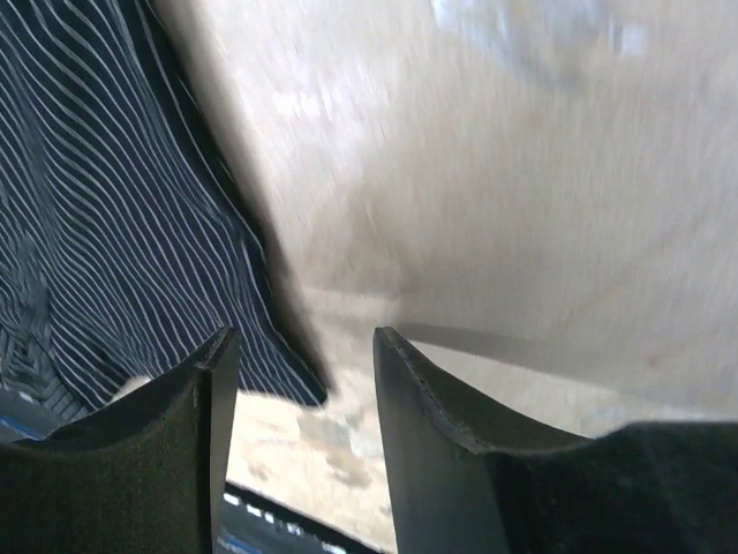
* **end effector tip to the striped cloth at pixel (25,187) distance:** 126 millimetres
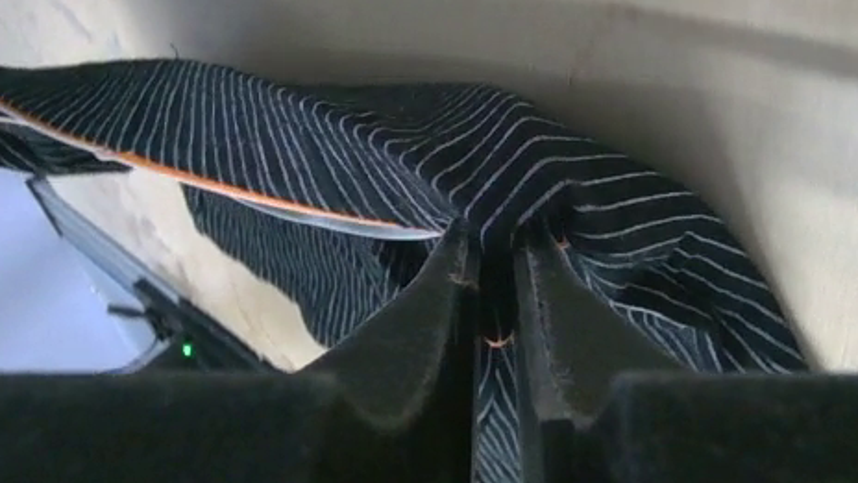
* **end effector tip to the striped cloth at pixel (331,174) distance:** 56 millimetres
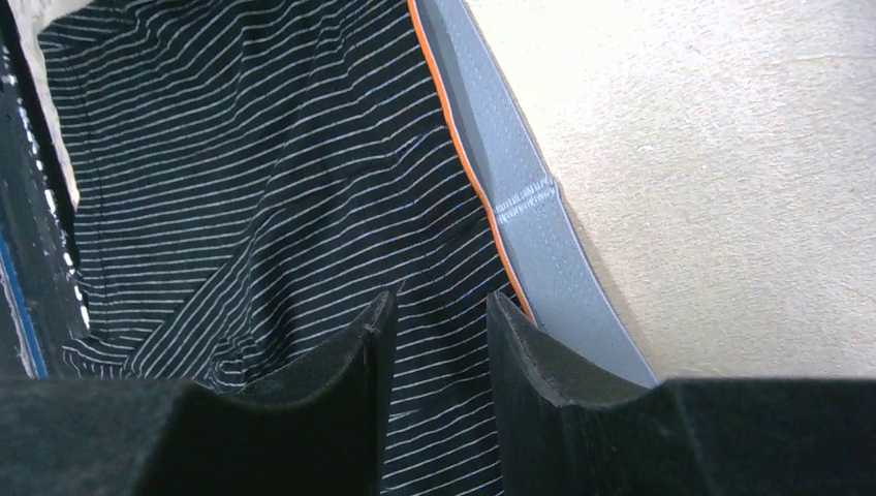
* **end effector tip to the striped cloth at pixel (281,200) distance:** 78 millimetres
